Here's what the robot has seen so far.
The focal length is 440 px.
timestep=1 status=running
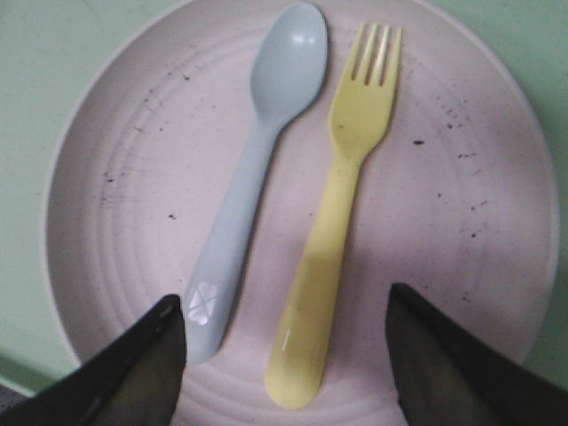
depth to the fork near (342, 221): 7.1 in
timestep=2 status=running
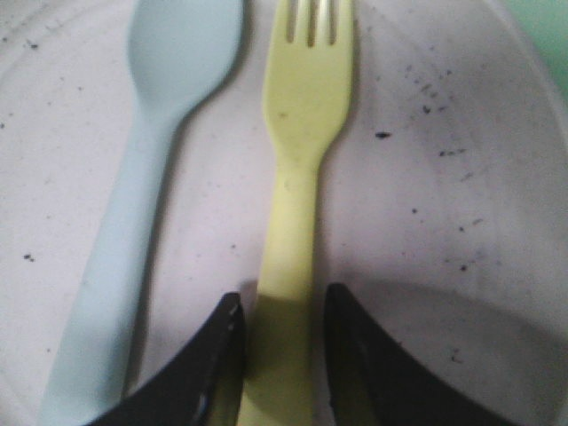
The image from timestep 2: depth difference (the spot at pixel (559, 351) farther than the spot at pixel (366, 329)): 1.0 in
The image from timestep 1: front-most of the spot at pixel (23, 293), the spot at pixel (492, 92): the spot at pixel (492, 92)
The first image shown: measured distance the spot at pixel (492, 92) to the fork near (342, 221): 3.1 in
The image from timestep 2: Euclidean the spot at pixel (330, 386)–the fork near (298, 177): 2.1 in
